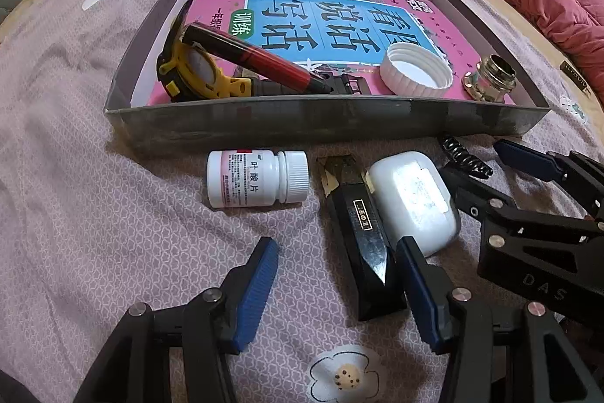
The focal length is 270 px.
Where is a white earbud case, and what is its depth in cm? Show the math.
Pixel: (411, 200)
Opposite edges: (392, 155), (435, 253)
Size in the image = √((435 − 392)² + (253 − 155)²) = 107 px
Physical size ≈ 5.7 cm
Depth = focal length × physical size / size in the image = 270 × 5.7 / 107 = 14.4 cm
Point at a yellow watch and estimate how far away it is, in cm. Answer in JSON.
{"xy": [191, 75], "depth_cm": 10.4}
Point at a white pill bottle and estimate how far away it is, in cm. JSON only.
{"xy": [255, 178], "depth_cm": 11.1}
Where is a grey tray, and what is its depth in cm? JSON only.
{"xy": [325, 123], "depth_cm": 12.9}
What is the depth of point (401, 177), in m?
0.137
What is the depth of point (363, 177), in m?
0.144
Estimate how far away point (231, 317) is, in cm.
6.8
